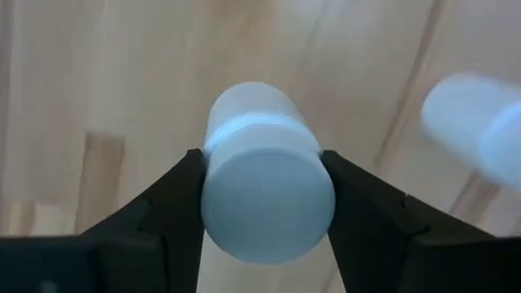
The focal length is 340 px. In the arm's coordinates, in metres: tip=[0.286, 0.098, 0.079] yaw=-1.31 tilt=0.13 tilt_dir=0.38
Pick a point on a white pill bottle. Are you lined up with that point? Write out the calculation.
White pill bottle: pixel (266, 176)
Where the gripper would land: (263, 165)
Gap right in the image ~ -0.001 m
Gap up in the image ~ 0.005 m (as if seen from straight overhead; perspective puts the point's pixel below the landing spot)
Image right, in the arm's axes = (cos(yaw), sin(yaw)) = (cos(-1.31), sin(-1.31)) = (0.258, -0.966)
Image up, in the arm's axes = (-sin(yaw), cos(yaw)) = (0.966, 0.258)
Move = gap right * image right + gap up * image up = -0.001 * (0.258, -0.966) + 0.005 * (0.966, 0.258) = (0.005, 0.002) m
Goal = tip + move = (0.286, 0.098) + (0.005, 0.002) = (0.291, 0.100) m
Length of the move = sqrt(0.005**2 + 0.002**2) = 0.005 m
Lined up (within 0.02 m)? 0.005 < 0.02, so yes
